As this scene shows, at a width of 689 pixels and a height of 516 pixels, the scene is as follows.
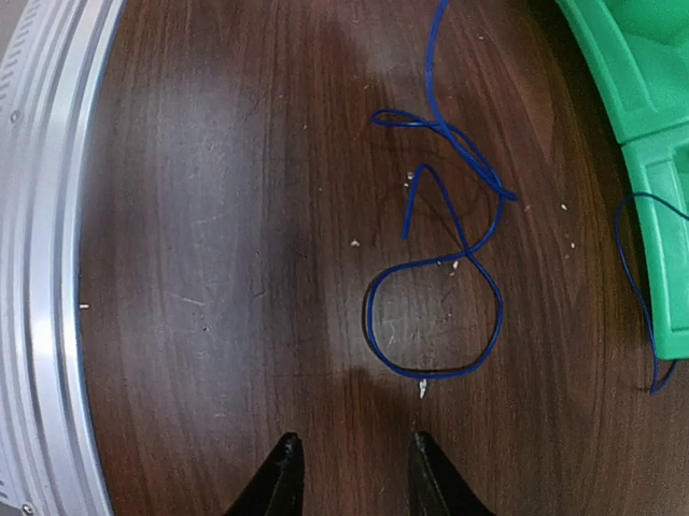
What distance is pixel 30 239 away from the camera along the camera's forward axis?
6.49 inches

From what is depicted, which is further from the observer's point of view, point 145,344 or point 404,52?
point 404,52

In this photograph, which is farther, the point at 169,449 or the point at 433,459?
the point at 169,449

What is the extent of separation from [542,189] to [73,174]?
27.0 cm

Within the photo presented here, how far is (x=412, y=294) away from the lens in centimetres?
16.9

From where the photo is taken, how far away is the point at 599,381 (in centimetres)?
16.6

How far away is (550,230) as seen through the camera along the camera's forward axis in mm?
176

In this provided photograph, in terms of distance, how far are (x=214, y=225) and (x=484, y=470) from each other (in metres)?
0.187

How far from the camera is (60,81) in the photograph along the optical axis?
0.179 meters

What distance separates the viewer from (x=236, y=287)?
167 mm

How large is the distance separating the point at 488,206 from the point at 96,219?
21.1 cm

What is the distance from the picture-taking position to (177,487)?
0.152m

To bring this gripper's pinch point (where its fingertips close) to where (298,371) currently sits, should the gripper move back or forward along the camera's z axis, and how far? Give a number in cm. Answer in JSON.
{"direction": "forward", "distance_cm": 7.1}

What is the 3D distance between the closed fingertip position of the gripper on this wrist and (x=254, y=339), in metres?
0.087

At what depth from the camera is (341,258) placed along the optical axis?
17.0 centimetres

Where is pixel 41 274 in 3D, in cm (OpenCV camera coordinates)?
(-18.3, 1.1, 16.3)

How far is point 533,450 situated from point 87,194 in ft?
0.938

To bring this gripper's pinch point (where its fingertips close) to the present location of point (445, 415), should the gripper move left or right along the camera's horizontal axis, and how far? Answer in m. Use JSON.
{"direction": "right", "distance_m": 0.045}

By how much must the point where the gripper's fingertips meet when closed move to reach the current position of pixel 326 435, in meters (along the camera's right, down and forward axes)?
(-0.013, 0.031, 0.067)

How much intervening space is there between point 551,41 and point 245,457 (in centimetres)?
31.4

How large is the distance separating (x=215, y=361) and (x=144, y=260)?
63 millimetres

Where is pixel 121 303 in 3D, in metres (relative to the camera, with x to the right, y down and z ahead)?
(-0.119, 0.025, 0.163)

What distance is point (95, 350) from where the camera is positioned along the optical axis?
15.9cm

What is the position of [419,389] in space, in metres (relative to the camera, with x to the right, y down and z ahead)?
(0.033, 0.064, 0.164)
